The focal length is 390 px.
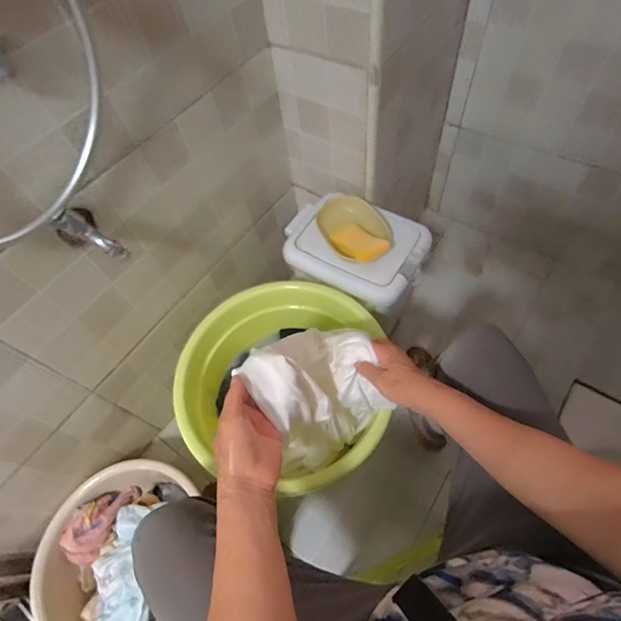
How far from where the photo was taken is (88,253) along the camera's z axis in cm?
54.9

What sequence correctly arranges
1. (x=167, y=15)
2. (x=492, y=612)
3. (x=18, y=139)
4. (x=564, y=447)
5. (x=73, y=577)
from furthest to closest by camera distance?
(x=73, y=577), (x=167, y=15), (x=18, y=139), (x=564, y=447), (x=492, y=612)

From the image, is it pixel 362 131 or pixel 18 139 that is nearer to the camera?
pixel 18 139

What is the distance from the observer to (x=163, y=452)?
869mm

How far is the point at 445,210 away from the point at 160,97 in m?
0.859

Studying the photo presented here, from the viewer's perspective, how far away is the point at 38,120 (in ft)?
1.396

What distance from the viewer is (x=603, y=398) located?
875mm

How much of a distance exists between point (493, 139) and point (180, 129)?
2.454 ft

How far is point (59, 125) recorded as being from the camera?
0.444 meters

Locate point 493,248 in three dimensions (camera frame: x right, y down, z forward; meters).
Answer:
(0.530, -0.180, 1.115)

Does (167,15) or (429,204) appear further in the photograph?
(429,204)

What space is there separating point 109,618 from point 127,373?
1.346 feet

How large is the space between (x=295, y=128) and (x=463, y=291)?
0.627 m

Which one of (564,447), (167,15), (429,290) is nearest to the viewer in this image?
(564,447)

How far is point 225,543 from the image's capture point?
0.343 metres

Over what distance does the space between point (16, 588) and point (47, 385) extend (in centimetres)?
45.2

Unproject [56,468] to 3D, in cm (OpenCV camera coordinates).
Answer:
(-46.0, 28.7, 69.8)

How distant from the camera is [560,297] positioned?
3.180 feet

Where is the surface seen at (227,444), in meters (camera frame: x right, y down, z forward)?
(-0.082, 0.132, 0.381)

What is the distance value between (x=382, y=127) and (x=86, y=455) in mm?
828

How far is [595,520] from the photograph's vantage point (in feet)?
1.050

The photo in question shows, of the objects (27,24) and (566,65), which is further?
(566,65)

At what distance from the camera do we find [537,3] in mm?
708
